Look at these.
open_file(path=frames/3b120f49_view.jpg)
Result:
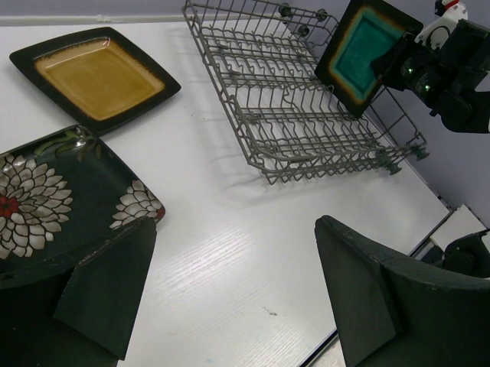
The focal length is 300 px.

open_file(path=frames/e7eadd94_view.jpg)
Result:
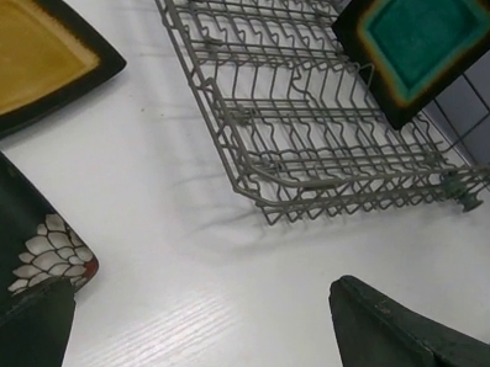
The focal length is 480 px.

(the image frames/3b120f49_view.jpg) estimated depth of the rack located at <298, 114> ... 66.1 cm.
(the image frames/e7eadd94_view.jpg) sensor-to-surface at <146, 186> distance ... 49.2 cm.
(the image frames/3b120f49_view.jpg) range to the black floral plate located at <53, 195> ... 38.4 cm.
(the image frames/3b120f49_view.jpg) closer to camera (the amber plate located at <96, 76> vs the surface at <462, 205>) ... The amber plate located at <96, 76>.
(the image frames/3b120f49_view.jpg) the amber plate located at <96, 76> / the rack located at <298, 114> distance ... 40.4 cm.
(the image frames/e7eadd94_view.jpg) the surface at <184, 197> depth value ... 50.3 cm.
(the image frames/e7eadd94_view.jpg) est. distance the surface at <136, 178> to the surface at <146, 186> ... 1.4 cm.
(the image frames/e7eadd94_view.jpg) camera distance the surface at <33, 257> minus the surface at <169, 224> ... -8.1 cm.
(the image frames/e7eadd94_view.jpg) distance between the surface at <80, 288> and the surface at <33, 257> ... 5.1 cm.
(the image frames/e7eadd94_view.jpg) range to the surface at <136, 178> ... 49.3 cm.
